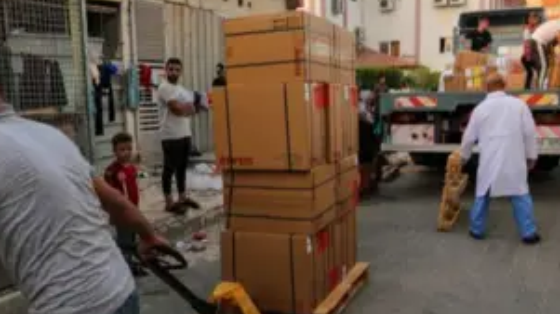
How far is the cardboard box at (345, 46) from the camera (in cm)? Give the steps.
Opposite edges: (343, 27), (343, 68)
True span ≈ 31.1 cm
Apparent span = 68 - 27 = 41 px
Focal length ≈ 680 px
Depth = focal length × true span / apparent span = 680 × 31.1 / 41 = 515.8 cm
